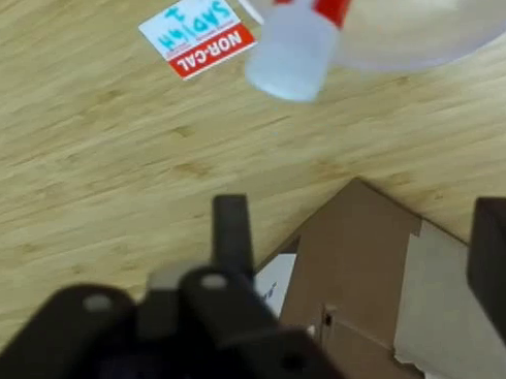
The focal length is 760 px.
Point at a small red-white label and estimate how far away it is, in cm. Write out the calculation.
Position in the image: (196, 32)
Endpoints: (178, 2), (216, 65)
Apparent size = √((216 - 178)² + (65 - 2)²) = 74 px
True size ≈ 3.8 cm
Depth = focal length · true size / apparent size = 760 · 3.8 / 74 = 39.0 cm
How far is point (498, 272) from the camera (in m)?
0.153
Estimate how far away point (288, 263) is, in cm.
42.7
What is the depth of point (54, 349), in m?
0.105
